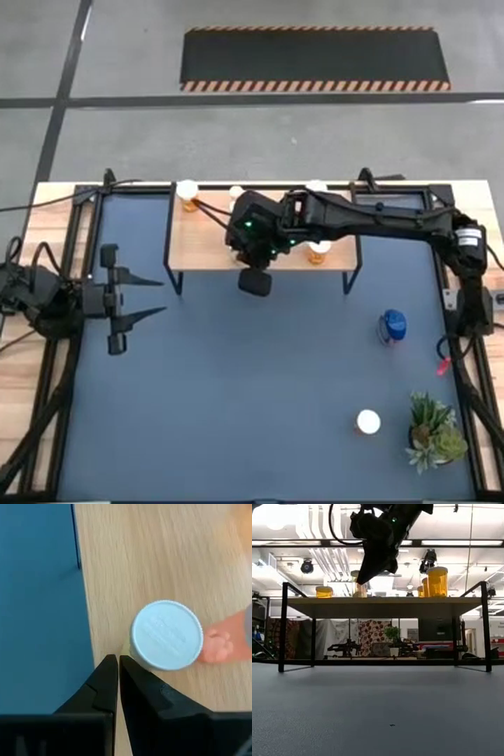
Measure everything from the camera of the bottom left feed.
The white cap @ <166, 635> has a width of one inch.
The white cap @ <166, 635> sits three inches from the camera.
